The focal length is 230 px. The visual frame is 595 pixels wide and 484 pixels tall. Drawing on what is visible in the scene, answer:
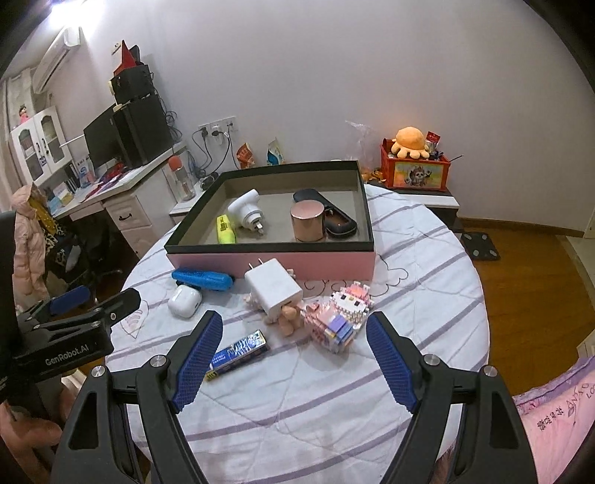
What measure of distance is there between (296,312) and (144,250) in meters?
1.26

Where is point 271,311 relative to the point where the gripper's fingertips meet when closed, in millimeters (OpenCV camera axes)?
(-22, 16, 82)

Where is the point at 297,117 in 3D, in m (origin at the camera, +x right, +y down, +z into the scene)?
(0.024, -0.717, 1.039)

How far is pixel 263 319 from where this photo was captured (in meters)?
0.26

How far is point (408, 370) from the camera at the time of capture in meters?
0.07

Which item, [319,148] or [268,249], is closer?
[268,249]

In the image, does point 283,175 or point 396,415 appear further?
point 283,175

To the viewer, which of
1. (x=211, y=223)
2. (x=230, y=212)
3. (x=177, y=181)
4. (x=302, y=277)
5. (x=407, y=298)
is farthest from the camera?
(x=177, y=181)

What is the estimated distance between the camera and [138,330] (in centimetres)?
26.0

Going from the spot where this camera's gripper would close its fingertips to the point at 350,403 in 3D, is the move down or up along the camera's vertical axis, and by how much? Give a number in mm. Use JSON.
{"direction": "down", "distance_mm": 95}

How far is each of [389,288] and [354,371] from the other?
10.9 centimetres

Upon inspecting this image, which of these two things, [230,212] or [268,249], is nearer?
[268,249]

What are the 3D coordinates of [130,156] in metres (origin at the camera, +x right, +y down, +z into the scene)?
(-0.878, -0.534, 0.927)

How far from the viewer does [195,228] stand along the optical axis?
1.198 ft

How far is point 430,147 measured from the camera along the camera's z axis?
926mm

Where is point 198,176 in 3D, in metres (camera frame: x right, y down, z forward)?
(-0.606, -0.506, 1.328)

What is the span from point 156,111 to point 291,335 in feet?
4.52

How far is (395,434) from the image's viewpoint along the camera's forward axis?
0.14m

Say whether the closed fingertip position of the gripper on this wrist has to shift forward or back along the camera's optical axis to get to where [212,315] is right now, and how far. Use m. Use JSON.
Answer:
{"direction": "back", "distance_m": 0.022}

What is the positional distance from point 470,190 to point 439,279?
4.408ft

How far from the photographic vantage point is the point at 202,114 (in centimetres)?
107.8

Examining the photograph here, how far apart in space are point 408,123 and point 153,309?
1.29m

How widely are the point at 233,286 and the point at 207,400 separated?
15.3 cm

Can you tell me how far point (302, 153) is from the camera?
3.867 ft

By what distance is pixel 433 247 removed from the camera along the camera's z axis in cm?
28.4

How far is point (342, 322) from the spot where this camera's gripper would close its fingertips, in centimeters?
7.5

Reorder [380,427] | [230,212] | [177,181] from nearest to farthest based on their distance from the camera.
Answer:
[380,427] → [230,212] → [177,181]
